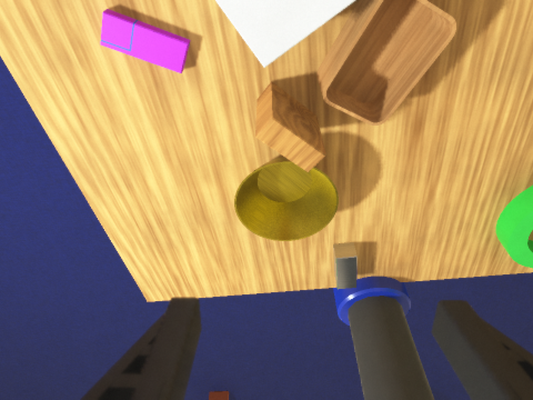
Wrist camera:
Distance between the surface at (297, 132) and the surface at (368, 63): 8.4 cm
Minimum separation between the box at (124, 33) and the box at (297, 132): 6.1 cm
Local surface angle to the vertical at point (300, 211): 29 degrees
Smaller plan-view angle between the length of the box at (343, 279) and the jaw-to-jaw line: 81 degrees
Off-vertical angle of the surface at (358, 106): 1 degree
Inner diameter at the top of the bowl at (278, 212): 8.8 cm
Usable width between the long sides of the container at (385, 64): 5.0 cm
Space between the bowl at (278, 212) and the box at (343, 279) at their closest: 6.2 cm
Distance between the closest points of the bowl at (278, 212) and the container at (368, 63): 4.9 cm
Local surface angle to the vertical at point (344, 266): 90 degrees
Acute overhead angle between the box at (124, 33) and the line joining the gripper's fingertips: 21 degrees
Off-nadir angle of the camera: 40 degrees
